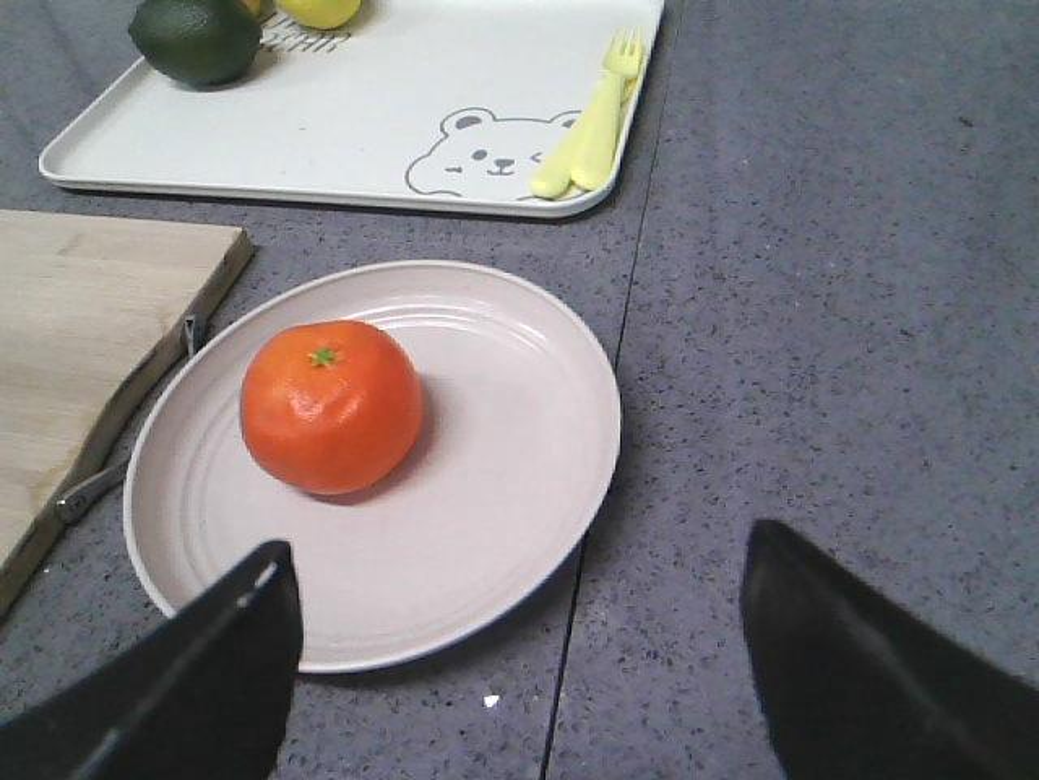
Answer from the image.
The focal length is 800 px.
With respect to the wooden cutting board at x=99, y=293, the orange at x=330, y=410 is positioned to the right in the frame.
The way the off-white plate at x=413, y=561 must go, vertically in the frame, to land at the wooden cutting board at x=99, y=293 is up.
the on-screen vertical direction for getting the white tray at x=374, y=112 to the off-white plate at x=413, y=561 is down
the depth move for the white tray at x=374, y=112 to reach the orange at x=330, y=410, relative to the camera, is closer
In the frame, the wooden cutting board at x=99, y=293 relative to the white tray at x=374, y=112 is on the left.
